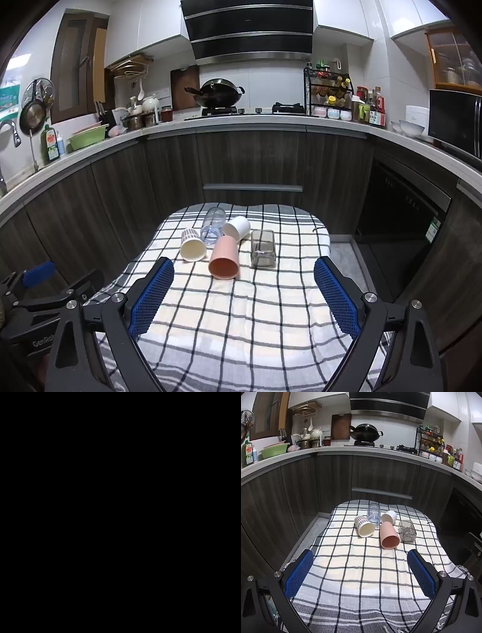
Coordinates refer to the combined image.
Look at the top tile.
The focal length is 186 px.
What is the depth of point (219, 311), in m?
0.357
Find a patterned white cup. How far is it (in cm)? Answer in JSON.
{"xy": [193, 246], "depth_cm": 48.6}
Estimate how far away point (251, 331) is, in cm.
31.0
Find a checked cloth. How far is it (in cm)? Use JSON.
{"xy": [241, 317], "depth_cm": 34.3}
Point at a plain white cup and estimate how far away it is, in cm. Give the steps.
Pixel: (238, 228)
Opposite edges: (228, 221), (245, 236)
Size in the image = √((245 − 228)² + (236 − 221)²) = 23 px
True size ≈ 6.6 cm
Distance = focal length × true size / size in the image = 186 × 6.6 / 23 = 53.4 cm
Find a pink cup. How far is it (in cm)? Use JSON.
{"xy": [225, 256], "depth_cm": 41.3}
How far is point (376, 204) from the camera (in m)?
0.815
